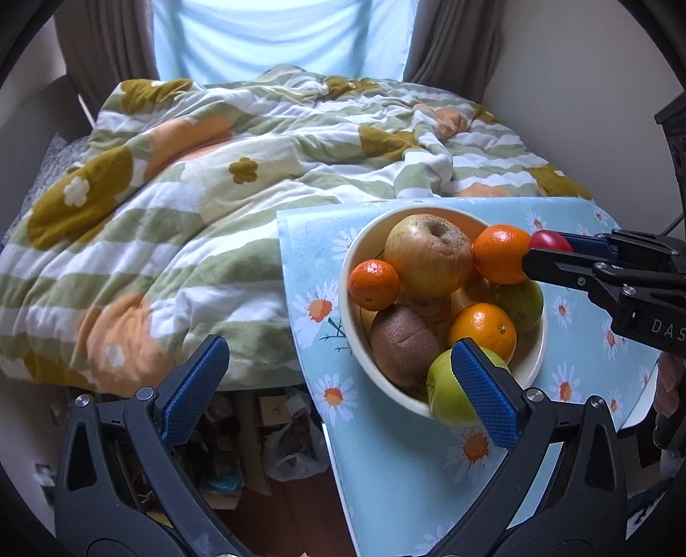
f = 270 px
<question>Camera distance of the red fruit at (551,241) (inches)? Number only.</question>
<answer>4.9</answer>
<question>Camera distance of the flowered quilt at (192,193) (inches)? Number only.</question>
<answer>18.7</answer>
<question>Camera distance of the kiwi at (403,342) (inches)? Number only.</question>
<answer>6.5</answer>
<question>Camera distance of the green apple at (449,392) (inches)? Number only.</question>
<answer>4.8</answer>
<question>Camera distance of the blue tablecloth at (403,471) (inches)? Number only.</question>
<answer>5.9</answer>
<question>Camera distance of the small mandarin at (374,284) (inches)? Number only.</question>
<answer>7.1</answer>
